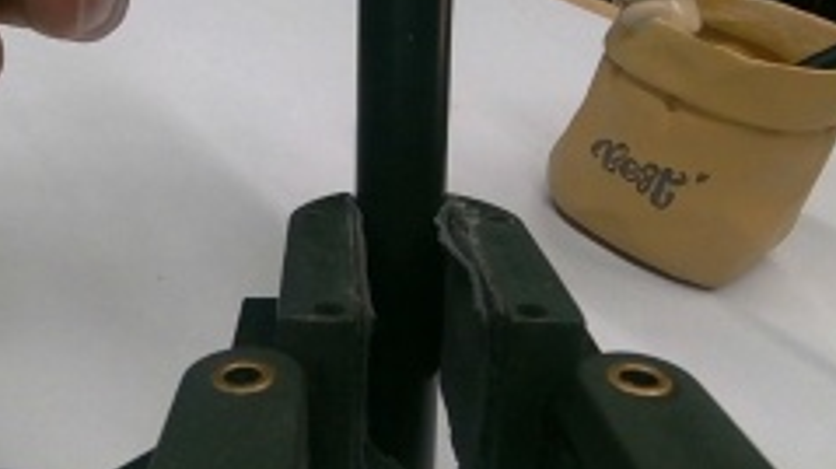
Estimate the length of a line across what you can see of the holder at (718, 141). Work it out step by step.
True span: about 7.6 cm
Edges: (603, 42), (819, 171)
Apparent span = sqrt((819 - 603)^2 + (171 - 42)^2) = 252 px
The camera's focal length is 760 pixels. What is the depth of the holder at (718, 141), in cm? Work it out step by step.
Distance from the camera = focal length * true span / apparent span = 760 * 7.6 / 252 = 22.9 cm
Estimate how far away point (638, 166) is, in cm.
24.1
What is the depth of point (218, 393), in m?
0.066
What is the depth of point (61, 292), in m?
0.217
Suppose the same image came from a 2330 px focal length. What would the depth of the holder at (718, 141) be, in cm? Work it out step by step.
Distance from the camera = focal length * true span / apparent span = 2330 * 7.6 / 252 = 70.3 cm
